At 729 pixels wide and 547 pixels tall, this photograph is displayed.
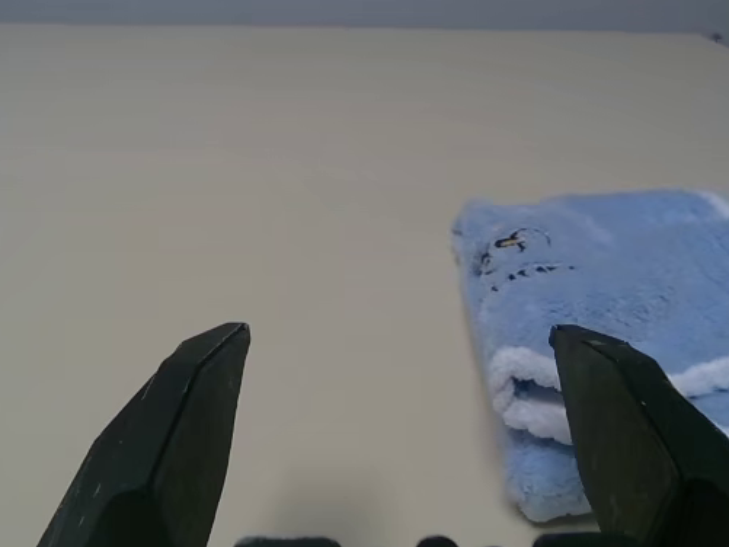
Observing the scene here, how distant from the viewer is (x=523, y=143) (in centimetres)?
46.1

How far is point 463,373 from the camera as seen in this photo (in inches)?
8.47

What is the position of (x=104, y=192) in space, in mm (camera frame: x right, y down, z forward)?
(-170, -53, 364)

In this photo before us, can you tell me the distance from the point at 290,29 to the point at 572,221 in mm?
862

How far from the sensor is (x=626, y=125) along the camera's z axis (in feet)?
1.663

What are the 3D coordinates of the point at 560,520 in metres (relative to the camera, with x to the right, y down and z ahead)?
(0.055, 0.069, 0.159)

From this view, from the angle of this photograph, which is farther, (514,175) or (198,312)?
(514,175)

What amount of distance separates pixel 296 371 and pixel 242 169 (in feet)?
0.748

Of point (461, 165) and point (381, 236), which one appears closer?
point (381, 236)

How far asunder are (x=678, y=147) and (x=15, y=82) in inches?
27.50

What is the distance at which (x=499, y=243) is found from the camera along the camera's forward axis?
22.6 centimetres

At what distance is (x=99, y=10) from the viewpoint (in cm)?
95.6

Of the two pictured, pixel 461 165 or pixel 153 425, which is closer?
pixel 153 425

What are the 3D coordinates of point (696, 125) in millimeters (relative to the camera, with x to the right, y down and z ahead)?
(287, -128, 510)

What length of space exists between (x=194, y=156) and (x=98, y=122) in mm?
145

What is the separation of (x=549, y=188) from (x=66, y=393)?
308mm

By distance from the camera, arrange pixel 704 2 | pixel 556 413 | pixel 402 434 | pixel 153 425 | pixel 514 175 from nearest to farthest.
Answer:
pixel 153 425
pixel 556 413
pixel 402 434
pixel 514 175
pixel 704 2

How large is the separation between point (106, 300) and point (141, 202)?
0.114 meters

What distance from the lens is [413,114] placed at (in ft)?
1.754

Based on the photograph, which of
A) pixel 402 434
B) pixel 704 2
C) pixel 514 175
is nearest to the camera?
pixel 402 434

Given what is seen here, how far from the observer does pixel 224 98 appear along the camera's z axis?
59.1cm

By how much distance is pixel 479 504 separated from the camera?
164 mm

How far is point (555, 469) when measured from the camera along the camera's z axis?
147 millimetres
